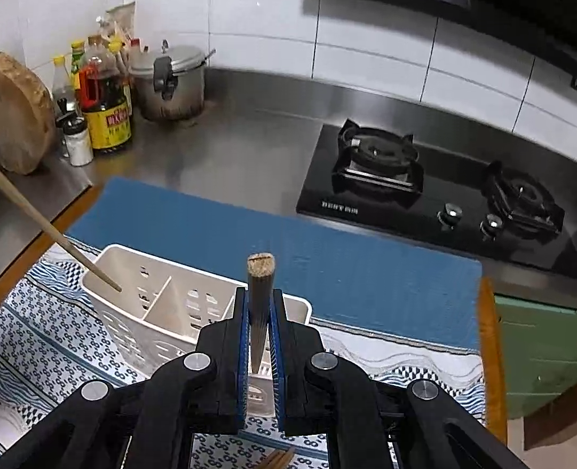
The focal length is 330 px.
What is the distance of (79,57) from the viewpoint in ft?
2.05

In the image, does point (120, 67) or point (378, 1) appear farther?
point (378, 1)

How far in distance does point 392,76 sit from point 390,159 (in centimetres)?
30.8

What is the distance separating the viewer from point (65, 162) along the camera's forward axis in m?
0.65

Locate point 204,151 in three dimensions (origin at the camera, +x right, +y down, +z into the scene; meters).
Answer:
(-0.195, -0.195, 0.737)

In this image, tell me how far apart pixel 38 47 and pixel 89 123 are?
11.29 inches

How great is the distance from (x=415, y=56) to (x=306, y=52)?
1.014 ft

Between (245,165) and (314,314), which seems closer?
(314,314)

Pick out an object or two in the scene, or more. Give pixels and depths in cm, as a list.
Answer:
- white slotted utensil holder (170,307): 29.4 cm
- blue patterned cloth (362,275): 46.1 cm

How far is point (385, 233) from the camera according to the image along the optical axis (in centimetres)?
58.5

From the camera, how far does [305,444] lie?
11.39 inches

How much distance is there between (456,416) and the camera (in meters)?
0.06

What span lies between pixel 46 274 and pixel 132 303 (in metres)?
0.22

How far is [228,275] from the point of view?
44.6 centimetres

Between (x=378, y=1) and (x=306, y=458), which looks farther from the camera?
(x=378, y=1)

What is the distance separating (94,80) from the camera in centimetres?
58.3

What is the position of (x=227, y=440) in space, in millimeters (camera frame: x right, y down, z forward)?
(-57, 214, 287)

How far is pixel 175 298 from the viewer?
0.30 m
